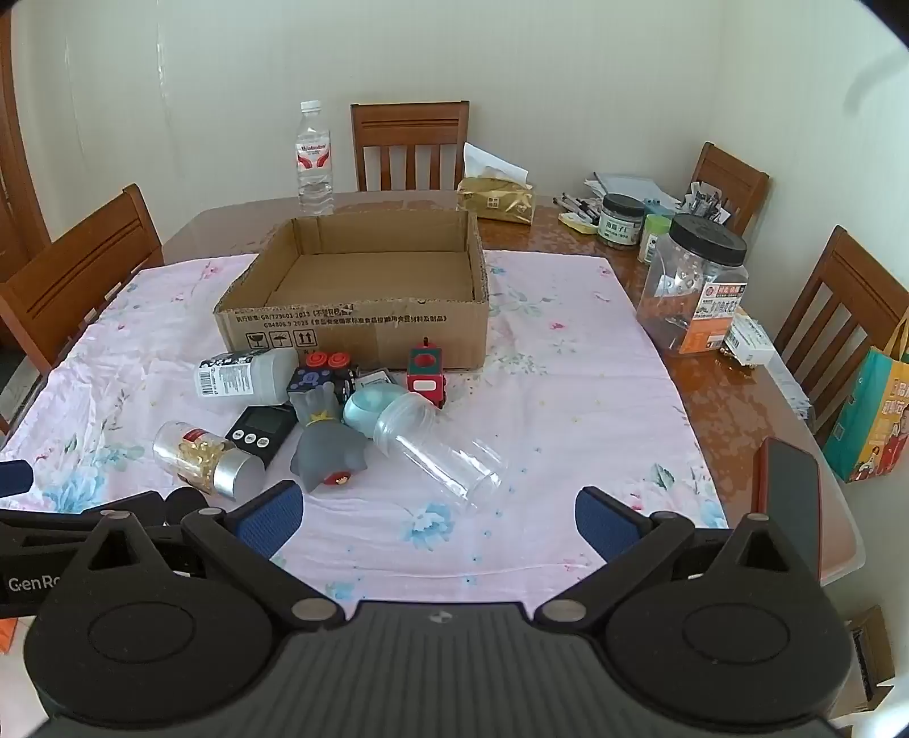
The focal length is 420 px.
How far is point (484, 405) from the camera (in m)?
0.368
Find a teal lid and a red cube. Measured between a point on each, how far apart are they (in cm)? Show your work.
Teal lid: at (369, 410), depth ≈ 30.5 cm
Red cube: at (425, 374), depth ≈ 32.8 cm
Difference in the image plane ≈ 4.8 cm
Depth difference = 32.8 − 30.5 = 2.3 cm
Straight-line distance = √(difference in the image plane² + depth difference²) = √(4.8² + 2.3²) = 5.3 cm
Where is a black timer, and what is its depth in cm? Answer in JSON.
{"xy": [262, 428], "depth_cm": 33.5}
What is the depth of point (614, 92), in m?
1.101
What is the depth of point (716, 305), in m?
0.373
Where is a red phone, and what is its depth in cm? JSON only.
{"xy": [787, 502], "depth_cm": 26.9}
